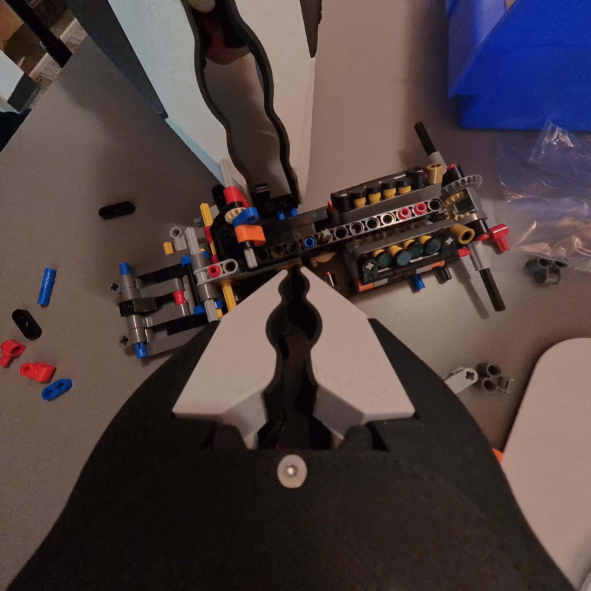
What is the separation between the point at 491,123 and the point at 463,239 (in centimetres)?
9.5

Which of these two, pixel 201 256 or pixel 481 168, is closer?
pixel 201 256

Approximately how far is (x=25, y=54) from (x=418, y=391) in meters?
2.17

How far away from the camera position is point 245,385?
70 mm

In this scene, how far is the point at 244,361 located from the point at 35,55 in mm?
2139

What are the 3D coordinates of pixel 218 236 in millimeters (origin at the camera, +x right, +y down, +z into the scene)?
(-40, -30, 131)

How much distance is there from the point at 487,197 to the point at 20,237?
313 mm

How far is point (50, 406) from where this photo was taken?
0.15 m

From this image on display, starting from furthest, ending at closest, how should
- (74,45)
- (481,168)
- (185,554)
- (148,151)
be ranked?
(74,45) → (148,151) → (481,168) → (185,554)

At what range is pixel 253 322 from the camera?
0.305 ft

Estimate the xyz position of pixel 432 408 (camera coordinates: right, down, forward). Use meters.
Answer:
(0.035, 0.029, 0.066)

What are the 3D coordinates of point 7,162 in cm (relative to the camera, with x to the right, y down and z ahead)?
(-21.9, -10.1, 19.2)

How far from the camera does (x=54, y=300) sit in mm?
165

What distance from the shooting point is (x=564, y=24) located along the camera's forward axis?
10.7 cm

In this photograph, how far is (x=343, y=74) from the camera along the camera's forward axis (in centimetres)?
18.7

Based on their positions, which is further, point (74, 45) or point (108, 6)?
point (74, 45)

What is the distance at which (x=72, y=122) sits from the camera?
196mm

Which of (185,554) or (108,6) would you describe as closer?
(185,554)

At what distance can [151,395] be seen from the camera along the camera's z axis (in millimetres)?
67

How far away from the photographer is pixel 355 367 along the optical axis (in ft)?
0.25

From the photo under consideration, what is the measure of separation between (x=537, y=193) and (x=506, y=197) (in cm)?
1.6

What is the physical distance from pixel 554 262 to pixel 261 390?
0.17 metres

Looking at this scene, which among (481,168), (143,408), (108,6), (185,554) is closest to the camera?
(185,554)
